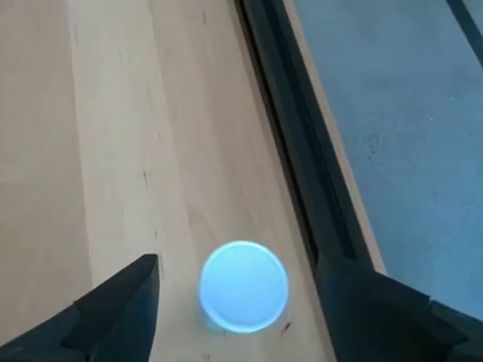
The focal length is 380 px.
Query: How far are the tips of the gripper jaws from the white-capped bottle (centimetres)?
Result: The gap is 0.4 centimeters.
